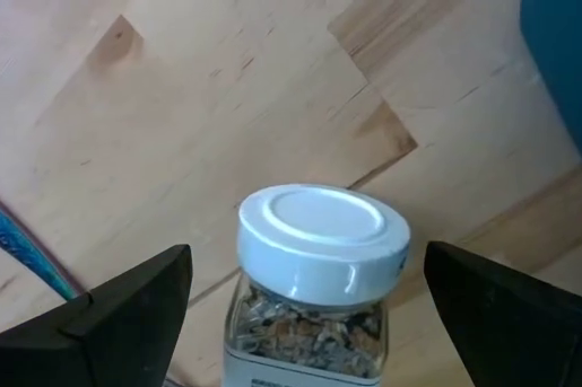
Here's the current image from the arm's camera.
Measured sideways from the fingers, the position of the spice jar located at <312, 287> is 0.4cm left.
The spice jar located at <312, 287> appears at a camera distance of 8.4cm.
